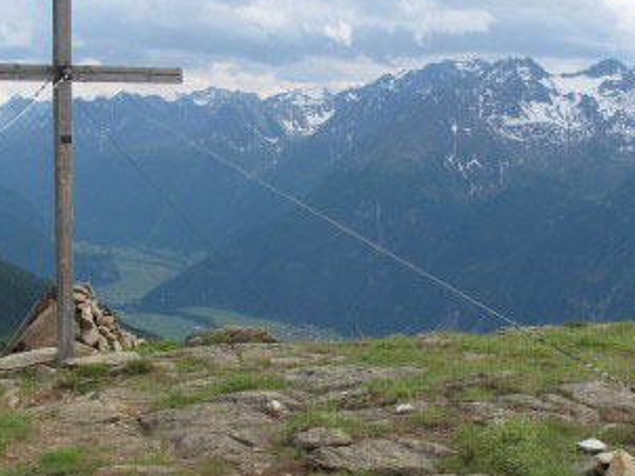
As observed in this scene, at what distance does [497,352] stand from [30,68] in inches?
635

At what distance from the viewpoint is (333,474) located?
18635 mm

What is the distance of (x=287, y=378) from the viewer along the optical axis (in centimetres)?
2497

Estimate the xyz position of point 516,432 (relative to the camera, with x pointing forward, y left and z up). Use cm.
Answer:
(1922, -407, -400)

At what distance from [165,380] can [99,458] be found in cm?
583

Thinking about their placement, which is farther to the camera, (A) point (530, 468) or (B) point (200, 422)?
(B) point (200, 422)

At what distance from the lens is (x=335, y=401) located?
22.8 m

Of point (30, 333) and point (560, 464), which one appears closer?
point (560, 464)

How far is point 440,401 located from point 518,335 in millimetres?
10386

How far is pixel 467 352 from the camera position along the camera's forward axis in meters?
28.5

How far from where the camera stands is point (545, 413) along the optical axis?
21091 mm

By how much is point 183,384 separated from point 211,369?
181 centimetres

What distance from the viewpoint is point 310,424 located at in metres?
21.1

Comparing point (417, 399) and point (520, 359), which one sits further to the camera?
point (520, 359)

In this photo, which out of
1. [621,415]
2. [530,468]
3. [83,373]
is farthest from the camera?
[83,373]

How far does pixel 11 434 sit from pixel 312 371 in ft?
26.8

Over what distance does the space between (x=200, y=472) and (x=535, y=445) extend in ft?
22.4

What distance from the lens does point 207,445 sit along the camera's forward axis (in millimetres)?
20624

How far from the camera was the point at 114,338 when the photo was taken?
31853mm

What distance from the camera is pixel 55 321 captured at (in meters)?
30.1

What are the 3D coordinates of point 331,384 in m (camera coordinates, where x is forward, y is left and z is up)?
(24.45, -0.35, -3.85)

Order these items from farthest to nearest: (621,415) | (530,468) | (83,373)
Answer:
(83,373)
(621,415)
(530,468)

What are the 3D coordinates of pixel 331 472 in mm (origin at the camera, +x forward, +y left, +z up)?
(18790, -266, -4730)
